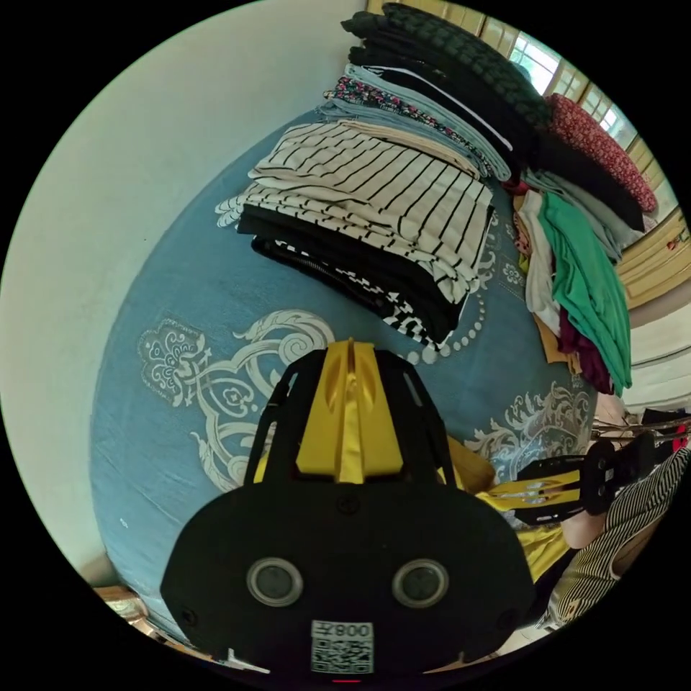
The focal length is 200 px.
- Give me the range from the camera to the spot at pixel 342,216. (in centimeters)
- ~25.1 cm
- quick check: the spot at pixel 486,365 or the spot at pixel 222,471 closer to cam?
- the spot at pixel 222,471
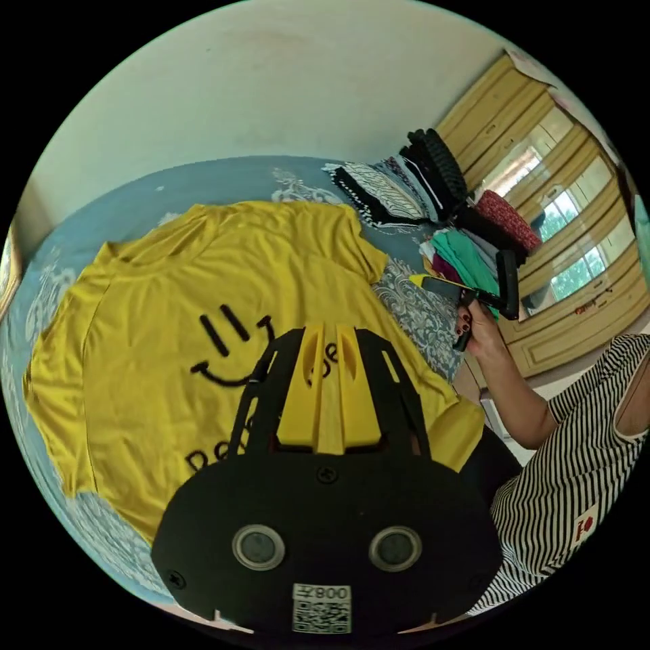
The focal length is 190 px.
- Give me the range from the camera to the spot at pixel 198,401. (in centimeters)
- ~29.3 cm
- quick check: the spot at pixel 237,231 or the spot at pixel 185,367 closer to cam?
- the spot at pixel 185,367
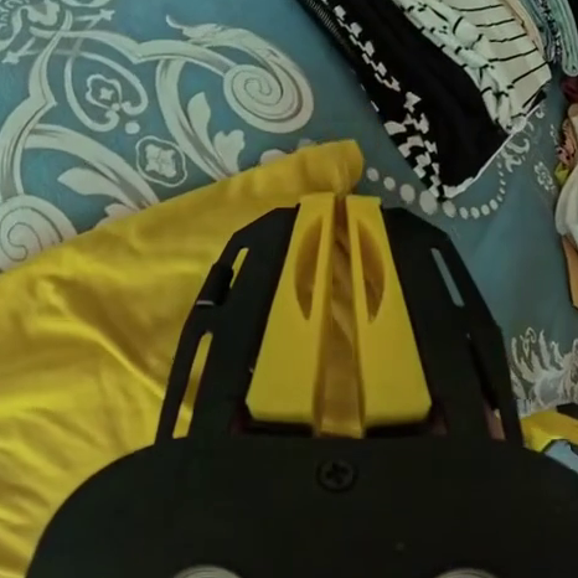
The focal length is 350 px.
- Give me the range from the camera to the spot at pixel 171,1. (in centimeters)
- ~25.3 cm
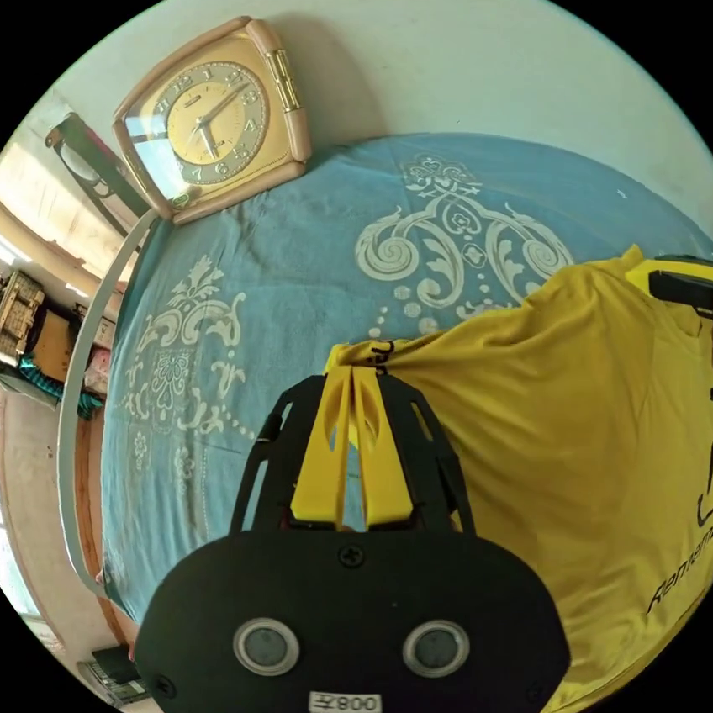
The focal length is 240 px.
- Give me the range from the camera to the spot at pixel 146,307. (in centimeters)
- ~41.9 cm
